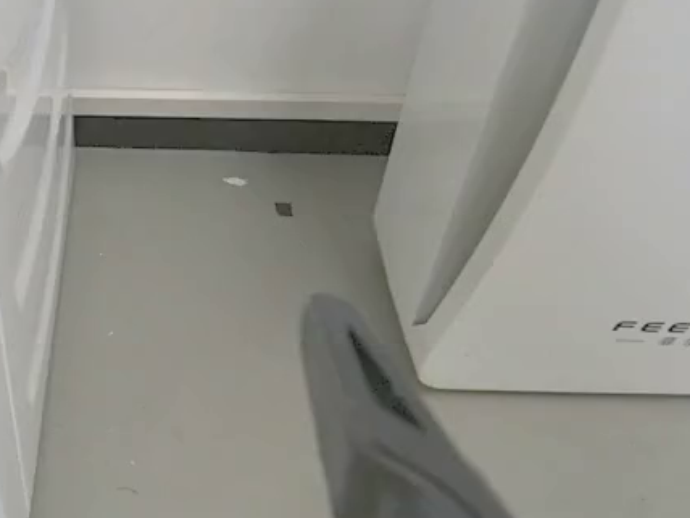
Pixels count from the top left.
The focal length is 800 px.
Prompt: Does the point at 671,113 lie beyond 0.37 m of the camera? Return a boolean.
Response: true

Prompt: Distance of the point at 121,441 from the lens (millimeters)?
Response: The distance from the camera to the point at 121,441 is 589 mm.

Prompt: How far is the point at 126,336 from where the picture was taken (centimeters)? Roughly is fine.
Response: Looking through the camera, the point at 126,336 is about 67 cm away.

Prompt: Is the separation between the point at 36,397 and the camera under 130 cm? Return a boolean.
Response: true

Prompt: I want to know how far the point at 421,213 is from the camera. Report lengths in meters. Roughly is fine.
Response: In camera coordinates, the point at 421,213 has a depth of 0.65 m.

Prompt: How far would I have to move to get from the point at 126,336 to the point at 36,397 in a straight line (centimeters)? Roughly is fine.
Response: The point at 36,397 lies at a distance from the point at 126,336 of about 13 cm.

